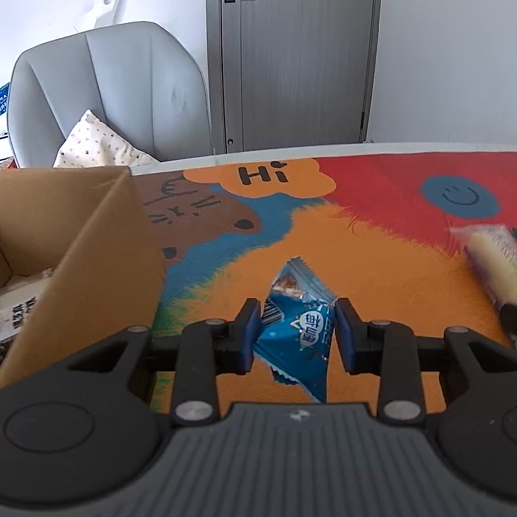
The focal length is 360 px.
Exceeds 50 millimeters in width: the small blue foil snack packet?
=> no
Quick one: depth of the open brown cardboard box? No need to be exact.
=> 126 millimeters
